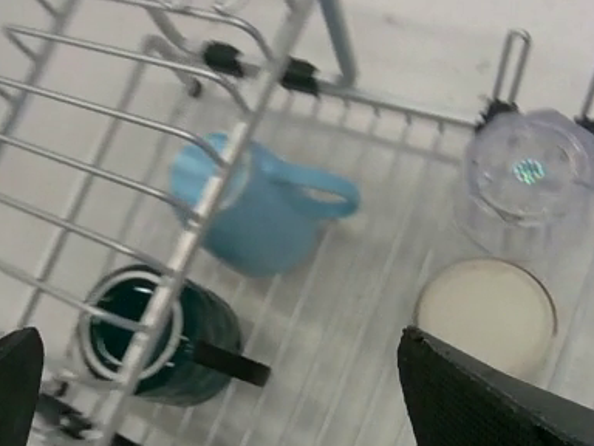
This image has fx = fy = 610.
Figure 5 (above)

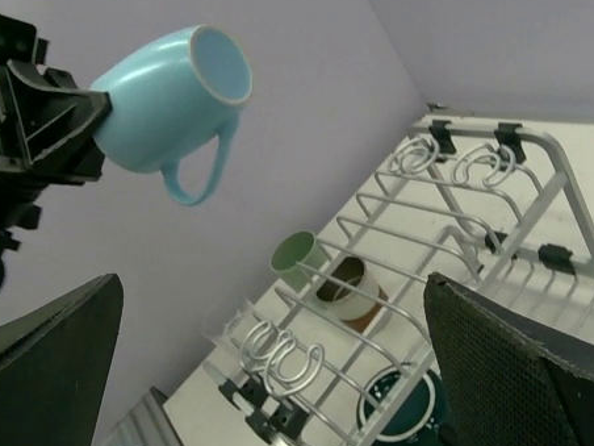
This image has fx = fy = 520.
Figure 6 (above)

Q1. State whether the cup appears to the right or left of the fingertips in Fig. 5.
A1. left

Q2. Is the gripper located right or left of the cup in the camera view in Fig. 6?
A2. left

